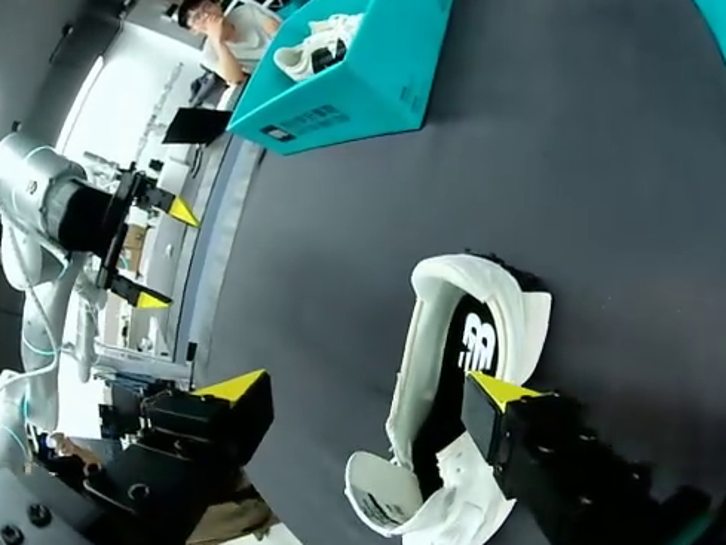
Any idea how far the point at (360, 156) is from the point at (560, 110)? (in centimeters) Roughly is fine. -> 28
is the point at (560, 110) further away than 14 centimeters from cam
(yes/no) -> Yes
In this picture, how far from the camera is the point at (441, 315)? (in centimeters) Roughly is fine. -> 23
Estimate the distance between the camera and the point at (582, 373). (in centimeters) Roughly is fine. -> 19
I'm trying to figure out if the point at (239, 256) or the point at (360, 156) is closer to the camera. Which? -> point at (360, 156)
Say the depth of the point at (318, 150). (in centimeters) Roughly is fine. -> 52
